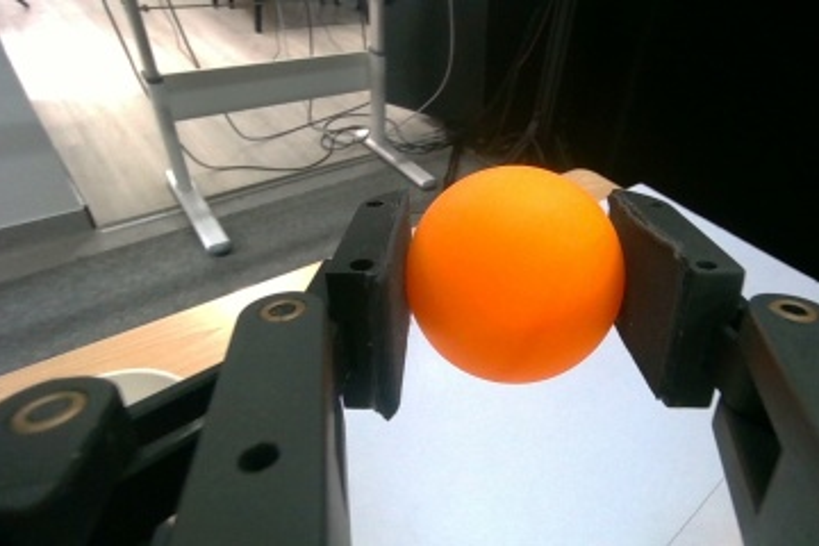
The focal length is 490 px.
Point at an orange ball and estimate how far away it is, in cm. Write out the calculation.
Pixel: (515, 267)
Opposite edges: (515, 167), (515, 381)
Size in the image = 381 - 167 = 214 px
Real size ≈ 4.5 cm
Distance = focal length × real size / size in the image = 490 × 4.5 / 214 = 10.3 cm
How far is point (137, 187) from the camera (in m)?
1.708
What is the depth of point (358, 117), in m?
2.399
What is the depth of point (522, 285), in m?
0.095
